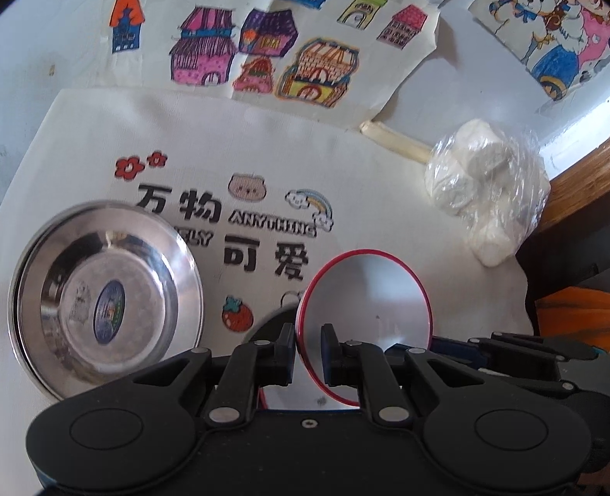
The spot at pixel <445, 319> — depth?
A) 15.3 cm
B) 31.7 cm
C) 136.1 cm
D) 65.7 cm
B) 31.7 cm
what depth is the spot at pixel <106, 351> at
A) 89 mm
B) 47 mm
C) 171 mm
C) 171 mm
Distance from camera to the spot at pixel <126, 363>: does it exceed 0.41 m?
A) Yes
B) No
B) No
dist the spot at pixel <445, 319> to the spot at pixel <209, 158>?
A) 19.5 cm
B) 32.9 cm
B) 32.9 cm
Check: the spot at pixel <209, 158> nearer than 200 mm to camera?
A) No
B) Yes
A) No
